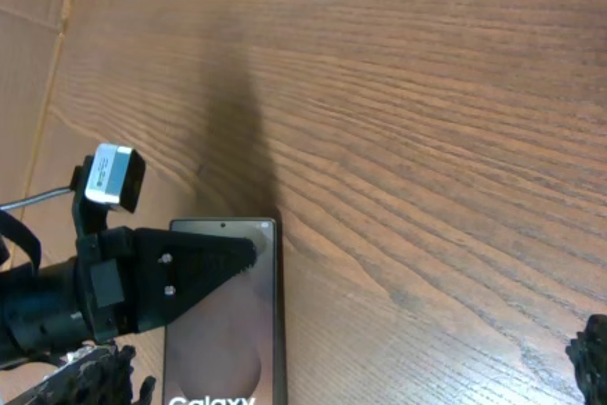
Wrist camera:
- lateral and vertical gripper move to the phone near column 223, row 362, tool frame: 81 millimetres to the left, 158 millimetres down
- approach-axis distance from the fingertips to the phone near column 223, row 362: 167 millimetres
